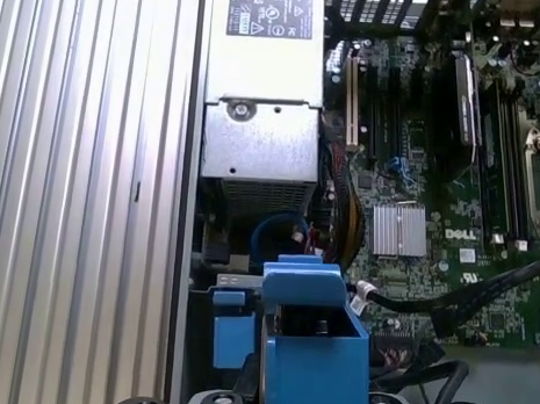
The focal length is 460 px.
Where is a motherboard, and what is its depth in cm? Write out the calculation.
Location: (475, 225)
Opposite edges: (488, 345), (491, 43)
Span in the image = √((491 − 488)² + (345 − 43)²) = 302 px
Physical span ≈ 27.0 cm
Depth = focal length × physical span / span in the image = 460 × 27.0 / 302 = 41.1 cm
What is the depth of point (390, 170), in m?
0.397
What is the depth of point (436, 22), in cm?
40.1
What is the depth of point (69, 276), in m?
0.397
